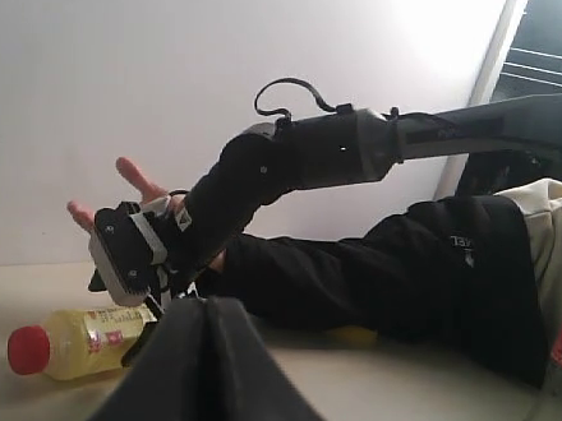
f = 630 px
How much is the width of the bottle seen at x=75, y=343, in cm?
5.6 cm.
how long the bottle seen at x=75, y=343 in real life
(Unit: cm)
11.7 cm.
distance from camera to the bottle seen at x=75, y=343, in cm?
55.6 cm.
